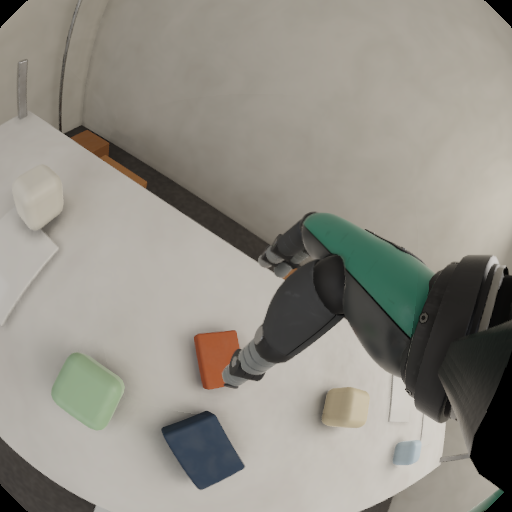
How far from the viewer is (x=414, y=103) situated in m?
0.733

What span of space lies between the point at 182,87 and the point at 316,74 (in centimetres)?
92.7

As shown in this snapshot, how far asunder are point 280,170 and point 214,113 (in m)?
0.637

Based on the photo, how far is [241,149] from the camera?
1.350 meters

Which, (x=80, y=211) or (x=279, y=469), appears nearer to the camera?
(x=279, y=469)

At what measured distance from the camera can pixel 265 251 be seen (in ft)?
0.774

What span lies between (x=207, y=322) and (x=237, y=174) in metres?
1.295

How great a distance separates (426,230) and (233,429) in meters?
1.810

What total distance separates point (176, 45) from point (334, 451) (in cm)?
229.4

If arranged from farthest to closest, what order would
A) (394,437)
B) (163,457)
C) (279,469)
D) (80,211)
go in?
(394,437)
(80,211)
(279,469)
(163,457)

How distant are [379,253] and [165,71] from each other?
1786 millimetres

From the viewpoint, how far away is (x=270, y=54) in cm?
81.5

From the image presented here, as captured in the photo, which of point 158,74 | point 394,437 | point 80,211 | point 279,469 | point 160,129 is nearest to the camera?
point 279,469

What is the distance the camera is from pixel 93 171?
19.73 inches

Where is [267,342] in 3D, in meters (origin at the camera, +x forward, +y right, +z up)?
(0.116, 0.007, -0.052)

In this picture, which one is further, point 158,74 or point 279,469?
point 158,74

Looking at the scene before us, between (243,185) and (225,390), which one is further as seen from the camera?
(243,185)

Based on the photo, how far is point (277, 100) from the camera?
3.391ft

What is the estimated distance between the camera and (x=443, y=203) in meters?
1.067

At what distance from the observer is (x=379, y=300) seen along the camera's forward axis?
6.5 centimetres

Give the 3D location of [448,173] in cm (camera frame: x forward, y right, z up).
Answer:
(91.2, 134.4, 57.6)

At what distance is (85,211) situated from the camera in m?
0.436

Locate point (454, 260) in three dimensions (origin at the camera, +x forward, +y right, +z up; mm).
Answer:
(1314, 1879, -43)
